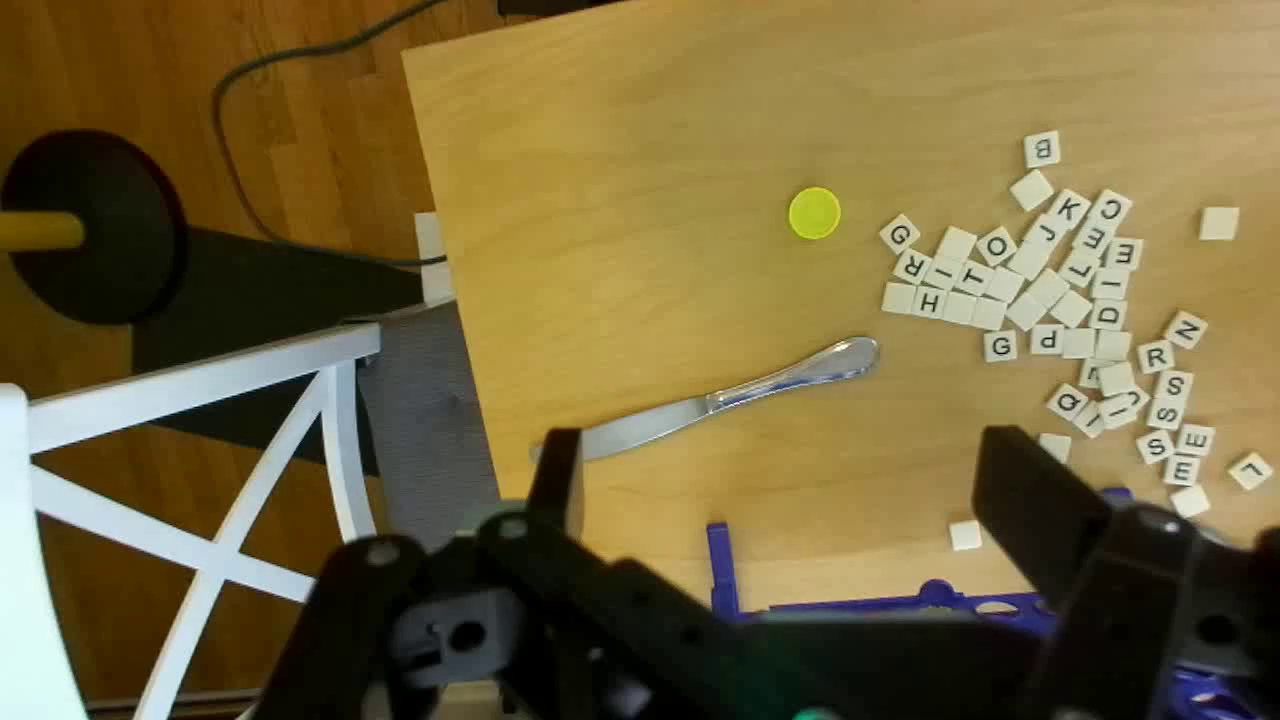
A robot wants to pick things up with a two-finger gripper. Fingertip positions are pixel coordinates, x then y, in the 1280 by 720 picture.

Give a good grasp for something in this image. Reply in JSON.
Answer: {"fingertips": [[696, 565], [748, 562]]}

